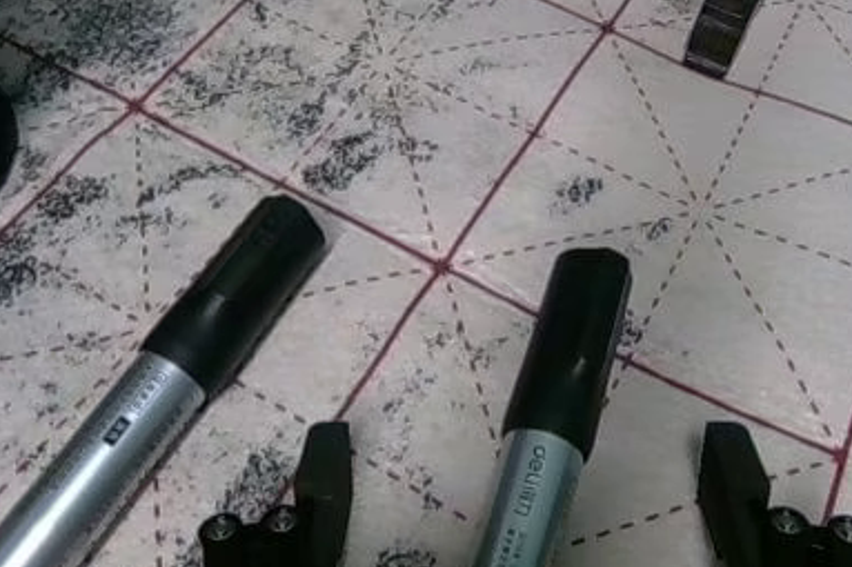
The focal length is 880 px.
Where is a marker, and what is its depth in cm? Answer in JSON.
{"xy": [216, 323], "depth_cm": 18.5}
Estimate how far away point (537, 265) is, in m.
0.215
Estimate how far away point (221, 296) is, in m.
0.188
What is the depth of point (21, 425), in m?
0.185
